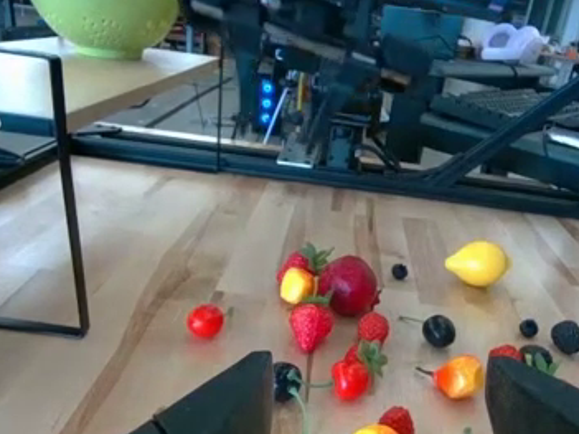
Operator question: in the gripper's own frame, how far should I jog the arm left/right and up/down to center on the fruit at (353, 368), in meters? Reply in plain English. Shift 0.003 metres right and 0.121 metres down.
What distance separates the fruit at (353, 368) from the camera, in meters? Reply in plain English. 0.358 metres, roughly.
